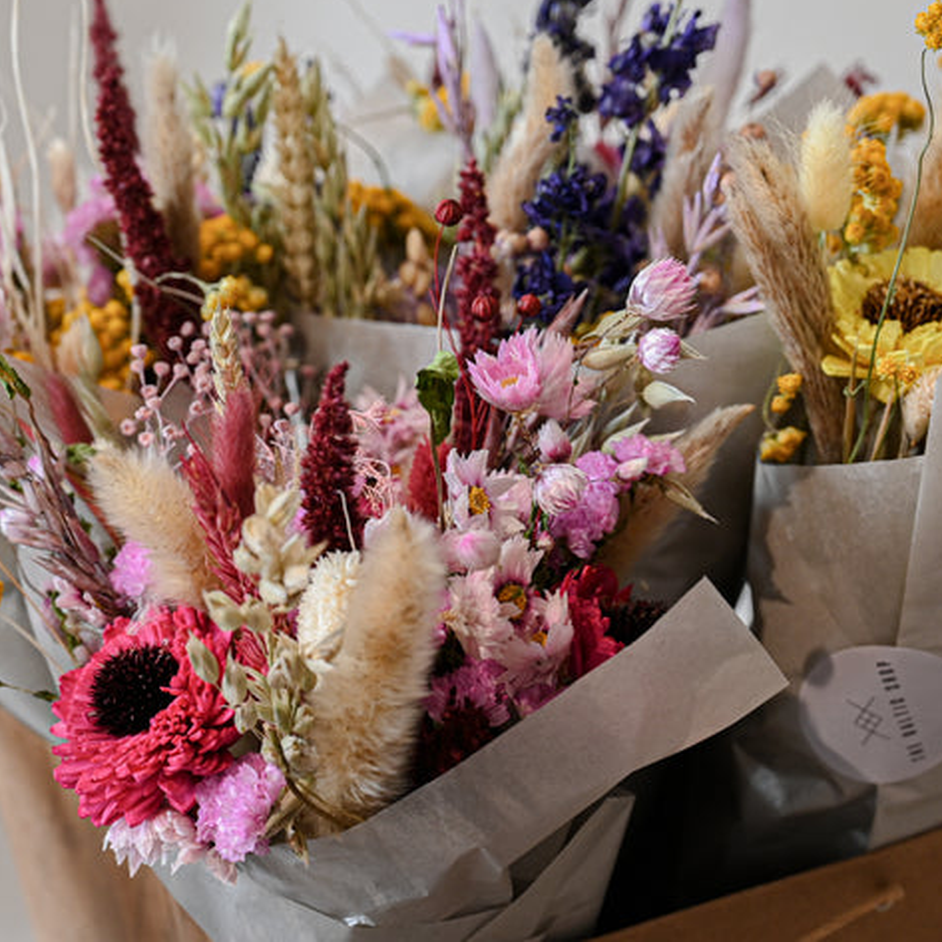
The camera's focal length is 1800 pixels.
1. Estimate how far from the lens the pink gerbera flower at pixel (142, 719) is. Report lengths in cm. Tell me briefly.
It's roughly 46.7 cm from the lens.
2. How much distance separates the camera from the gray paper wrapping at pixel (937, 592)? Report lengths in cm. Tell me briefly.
55.0 cm, roughly.
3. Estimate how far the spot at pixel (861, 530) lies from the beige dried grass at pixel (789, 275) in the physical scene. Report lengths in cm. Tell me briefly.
Roughly 8.3 cm.
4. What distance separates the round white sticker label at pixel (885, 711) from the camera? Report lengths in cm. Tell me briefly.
Estimated at 57.3 cm.
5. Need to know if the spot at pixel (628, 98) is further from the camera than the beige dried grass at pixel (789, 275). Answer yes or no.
Yes
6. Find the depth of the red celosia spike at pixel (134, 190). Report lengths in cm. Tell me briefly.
Close to 61.4 cm.
